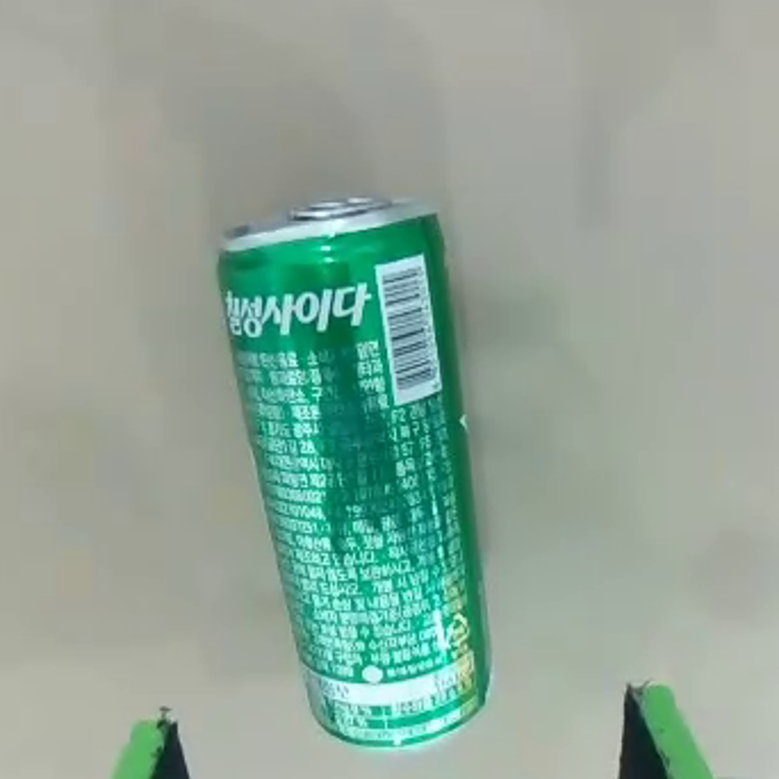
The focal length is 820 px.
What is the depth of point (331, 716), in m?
0.201
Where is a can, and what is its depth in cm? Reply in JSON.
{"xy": [354, 504], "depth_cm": 17.4}
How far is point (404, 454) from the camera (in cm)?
17.3
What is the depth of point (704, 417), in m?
0.225
